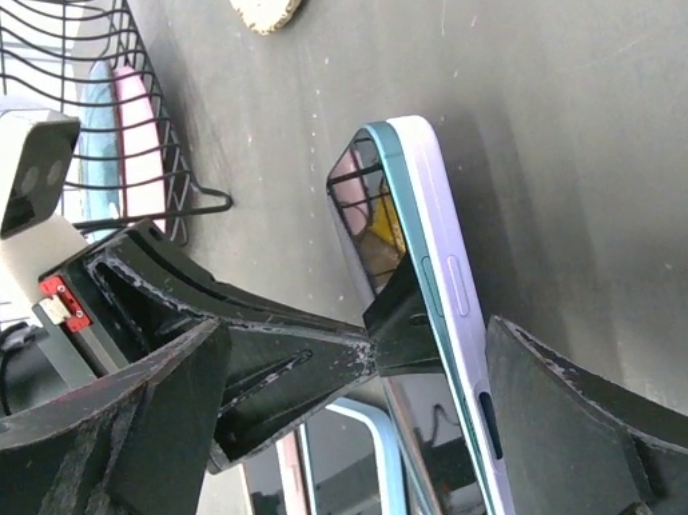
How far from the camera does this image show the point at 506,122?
0.17m

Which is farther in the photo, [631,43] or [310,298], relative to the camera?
[310,298]

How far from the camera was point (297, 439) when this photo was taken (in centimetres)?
30.2

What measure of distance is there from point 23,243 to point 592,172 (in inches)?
7.52

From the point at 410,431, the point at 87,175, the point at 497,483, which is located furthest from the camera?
the point at 87,175

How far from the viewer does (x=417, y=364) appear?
0.613ft

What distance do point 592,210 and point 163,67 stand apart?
410 millimetres

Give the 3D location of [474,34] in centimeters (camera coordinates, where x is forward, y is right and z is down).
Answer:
(17.3, 4.4, -7.5)

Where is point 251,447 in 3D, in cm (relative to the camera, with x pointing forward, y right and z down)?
(21.2, -3.7, 7.7)

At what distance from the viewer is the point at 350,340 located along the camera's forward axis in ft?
0.70

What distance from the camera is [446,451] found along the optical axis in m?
0.18

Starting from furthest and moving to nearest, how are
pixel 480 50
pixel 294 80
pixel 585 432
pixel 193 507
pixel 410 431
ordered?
pixel 294 80
pixel 410 431
pixel 480 50
pixel 193 507
pixel 585 432

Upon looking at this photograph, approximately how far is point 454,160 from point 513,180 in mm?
27

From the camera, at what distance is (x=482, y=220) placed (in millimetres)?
179

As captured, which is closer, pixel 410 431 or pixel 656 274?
pixel 656 274

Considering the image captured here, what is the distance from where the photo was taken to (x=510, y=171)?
16.7cm

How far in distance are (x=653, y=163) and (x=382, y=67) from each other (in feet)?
0.39

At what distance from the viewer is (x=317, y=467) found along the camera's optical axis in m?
0.29

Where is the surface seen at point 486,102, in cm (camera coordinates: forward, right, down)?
(17.1, 4.8, -5.2)

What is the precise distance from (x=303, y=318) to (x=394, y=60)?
0.363ft

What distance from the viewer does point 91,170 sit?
0.42 meters

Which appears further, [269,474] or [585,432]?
[269,474]
